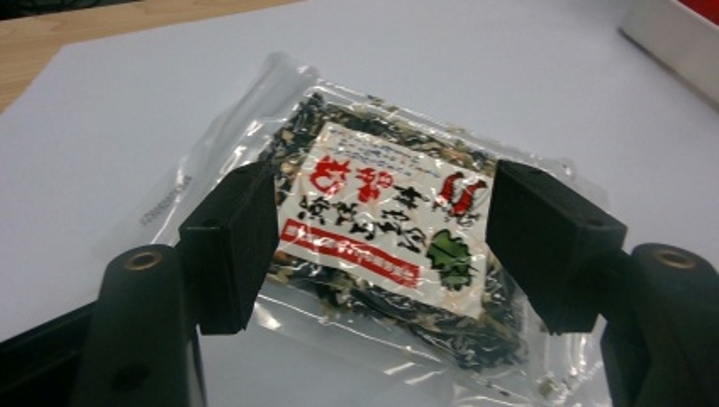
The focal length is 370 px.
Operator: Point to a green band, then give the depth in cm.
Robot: I can't find the green band in this picture.
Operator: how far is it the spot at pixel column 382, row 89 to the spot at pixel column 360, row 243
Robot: roughly 14.9 cm
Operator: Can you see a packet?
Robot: yep
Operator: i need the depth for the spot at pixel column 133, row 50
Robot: roughly 28.2 cm
